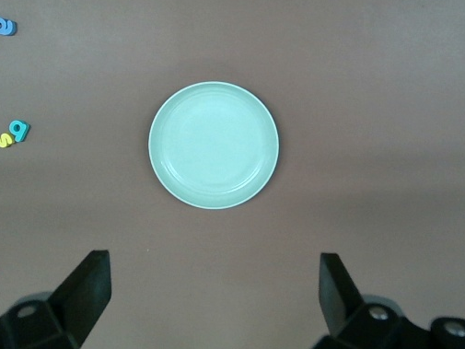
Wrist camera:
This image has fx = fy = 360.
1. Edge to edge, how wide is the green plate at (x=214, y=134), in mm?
198 mm
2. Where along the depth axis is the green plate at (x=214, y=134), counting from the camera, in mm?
561 mm
